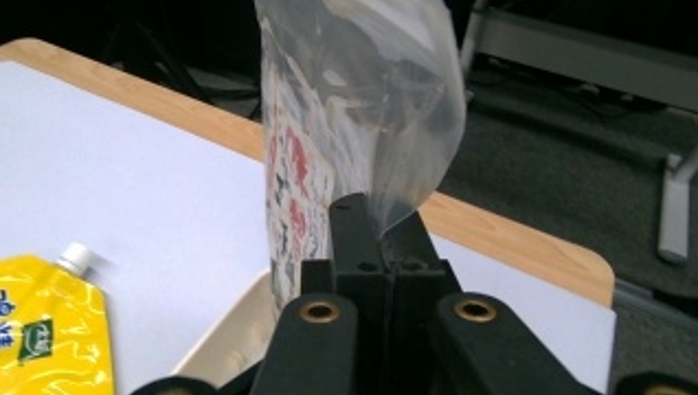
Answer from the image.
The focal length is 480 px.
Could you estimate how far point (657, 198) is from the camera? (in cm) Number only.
154.0
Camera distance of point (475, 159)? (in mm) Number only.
1604
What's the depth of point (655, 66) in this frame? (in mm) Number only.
1430
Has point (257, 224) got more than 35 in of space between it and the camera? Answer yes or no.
No
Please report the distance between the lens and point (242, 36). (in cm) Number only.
167.3
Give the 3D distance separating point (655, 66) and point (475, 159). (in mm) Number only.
569
